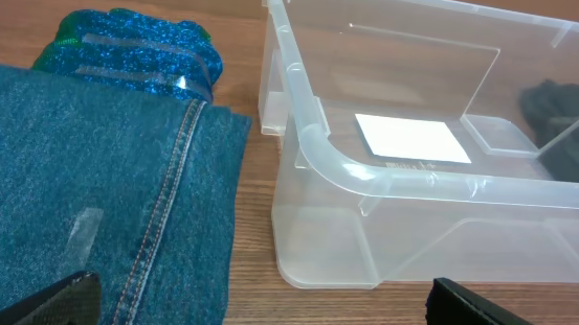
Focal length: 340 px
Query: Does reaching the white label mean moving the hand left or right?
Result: right
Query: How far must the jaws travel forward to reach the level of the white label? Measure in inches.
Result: approximately 12.0in
